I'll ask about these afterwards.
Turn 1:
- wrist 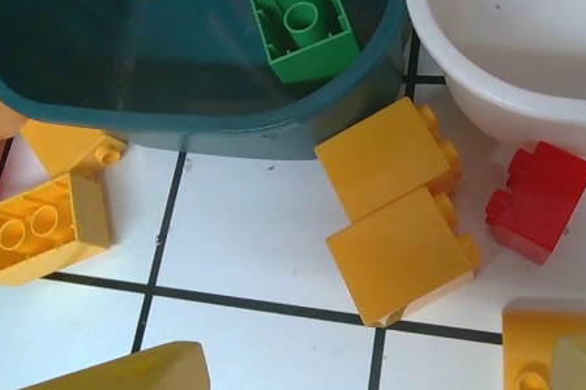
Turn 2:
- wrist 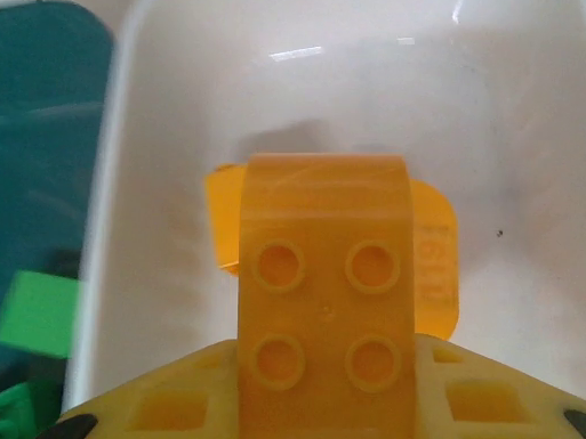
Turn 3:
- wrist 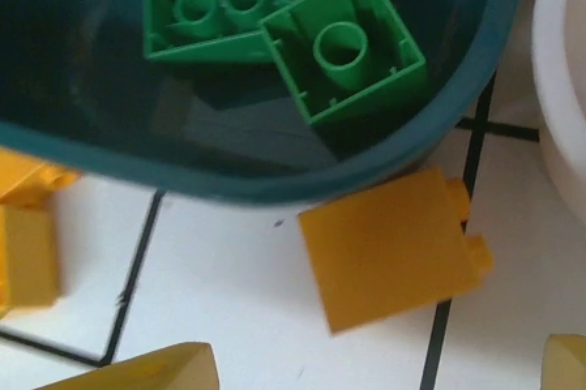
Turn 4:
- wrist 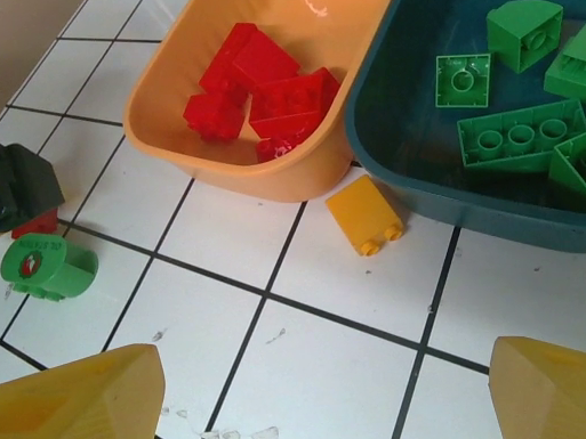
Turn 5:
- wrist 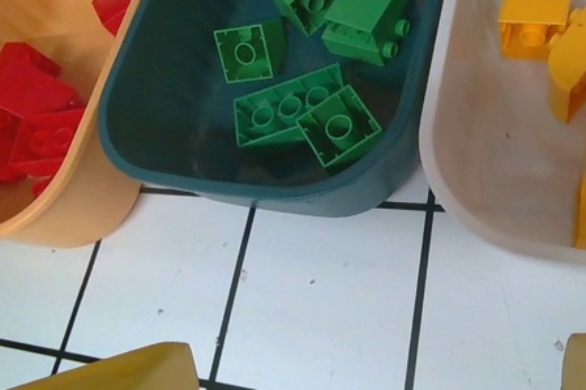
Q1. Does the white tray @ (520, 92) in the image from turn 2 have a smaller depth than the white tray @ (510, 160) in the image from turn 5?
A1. Yes.

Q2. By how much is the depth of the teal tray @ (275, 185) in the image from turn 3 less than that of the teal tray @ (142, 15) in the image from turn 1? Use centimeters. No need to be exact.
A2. 16

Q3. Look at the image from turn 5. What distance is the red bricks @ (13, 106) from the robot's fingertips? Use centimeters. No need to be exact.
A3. 32

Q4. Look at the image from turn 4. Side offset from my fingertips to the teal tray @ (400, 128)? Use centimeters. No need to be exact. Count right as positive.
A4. 5

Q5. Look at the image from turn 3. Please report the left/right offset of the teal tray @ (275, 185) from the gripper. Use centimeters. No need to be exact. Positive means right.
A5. -2

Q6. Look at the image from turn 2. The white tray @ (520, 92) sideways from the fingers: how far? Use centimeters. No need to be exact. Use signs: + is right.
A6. 8

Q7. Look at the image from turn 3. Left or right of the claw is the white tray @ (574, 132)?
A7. right

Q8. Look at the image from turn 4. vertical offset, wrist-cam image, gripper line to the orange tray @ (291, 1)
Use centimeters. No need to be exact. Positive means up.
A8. 5

